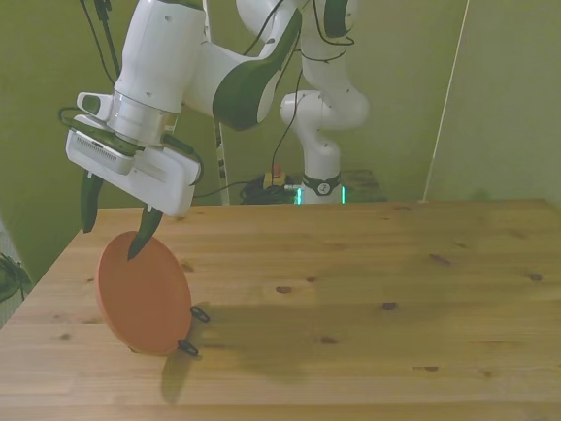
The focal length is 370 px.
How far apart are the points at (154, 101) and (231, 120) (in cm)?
10.7
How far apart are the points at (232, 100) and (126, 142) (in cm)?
14.8
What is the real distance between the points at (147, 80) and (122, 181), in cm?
14.2
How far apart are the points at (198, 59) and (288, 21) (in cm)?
17.5
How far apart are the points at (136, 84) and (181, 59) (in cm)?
6.3
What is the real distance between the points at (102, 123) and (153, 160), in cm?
8.5
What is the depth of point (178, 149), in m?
0.491
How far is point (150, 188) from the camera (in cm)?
50.1
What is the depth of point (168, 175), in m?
0.487
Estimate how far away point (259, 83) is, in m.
0.501
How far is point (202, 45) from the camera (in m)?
0.514
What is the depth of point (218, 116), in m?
0.530
